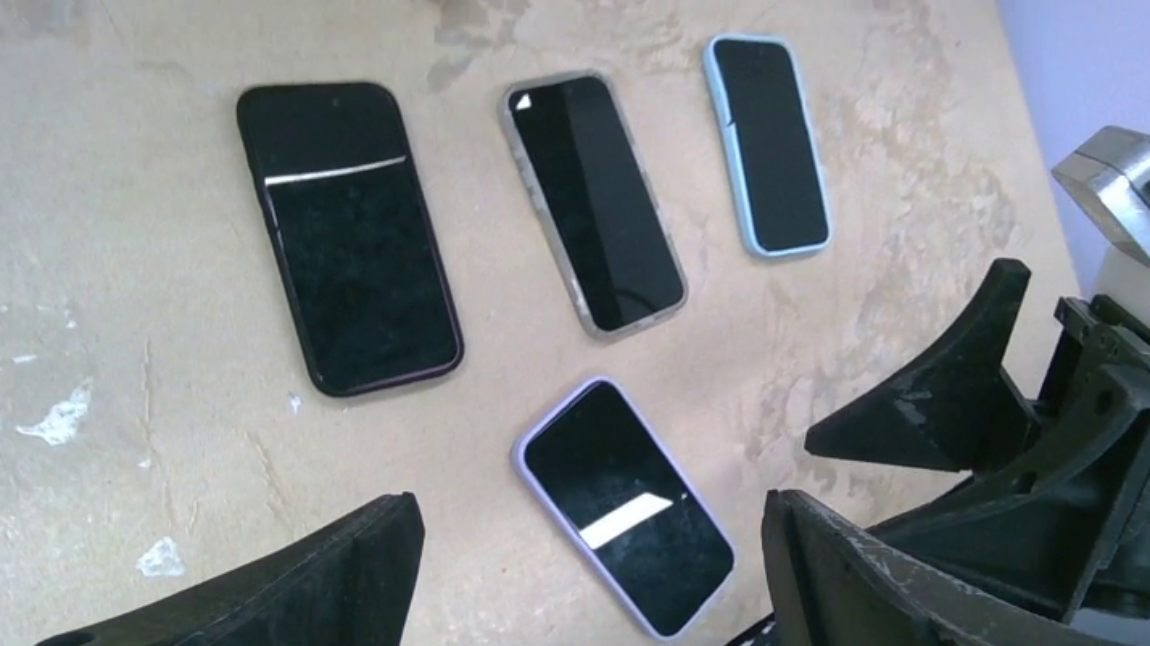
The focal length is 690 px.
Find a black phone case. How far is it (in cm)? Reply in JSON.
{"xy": [319, 144], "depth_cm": 33.1}
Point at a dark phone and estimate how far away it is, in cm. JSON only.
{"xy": [566, 116], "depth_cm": 39.9}
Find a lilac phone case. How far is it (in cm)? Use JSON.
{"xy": [517, 453], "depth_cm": 37.1}
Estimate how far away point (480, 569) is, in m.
0.361
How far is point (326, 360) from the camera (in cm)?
32.3
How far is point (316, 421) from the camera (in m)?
0.328
